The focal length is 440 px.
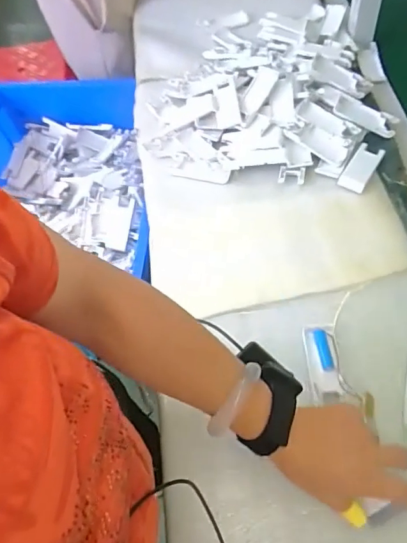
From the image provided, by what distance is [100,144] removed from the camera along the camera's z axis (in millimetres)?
1010

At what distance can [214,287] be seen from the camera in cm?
61.2

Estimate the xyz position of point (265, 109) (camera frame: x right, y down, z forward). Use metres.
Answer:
(0.101, -0.261, 0.719)

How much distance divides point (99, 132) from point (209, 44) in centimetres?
31.0

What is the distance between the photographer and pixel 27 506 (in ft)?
0.568

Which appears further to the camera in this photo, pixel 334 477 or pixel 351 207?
pixel 351 207

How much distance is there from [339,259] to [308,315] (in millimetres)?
99

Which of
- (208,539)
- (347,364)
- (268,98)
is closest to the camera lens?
(208,539)

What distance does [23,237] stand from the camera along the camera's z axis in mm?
247

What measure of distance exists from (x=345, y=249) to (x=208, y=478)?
346 mm

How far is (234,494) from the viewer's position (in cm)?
46.7

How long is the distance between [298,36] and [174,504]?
823mm

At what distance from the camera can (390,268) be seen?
0.585 m

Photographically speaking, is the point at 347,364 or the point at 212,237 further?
the point at 212,237

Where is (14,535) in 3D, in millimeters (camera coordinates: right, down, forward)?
(-72, 100, 169)

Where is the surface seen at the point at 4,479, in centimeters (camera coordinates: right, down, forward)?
(-7.5, 7.9, 16.9)

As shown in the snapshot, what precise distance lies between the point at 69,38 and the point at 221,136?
1.771 ft

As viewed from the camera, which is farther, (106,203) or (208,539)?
(106,203)

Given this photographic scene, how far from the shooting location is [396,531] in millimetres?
427

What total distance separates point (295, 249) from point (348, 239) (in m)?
0.076

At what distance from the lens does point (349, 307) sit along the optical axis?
0.561m

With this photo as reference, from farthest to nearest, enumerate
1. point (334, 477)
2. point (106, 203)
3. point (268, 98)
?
1. point (106, 203)
2. point (268, 98)
3. point (334, 477)

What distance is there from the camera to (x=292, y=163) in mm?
683
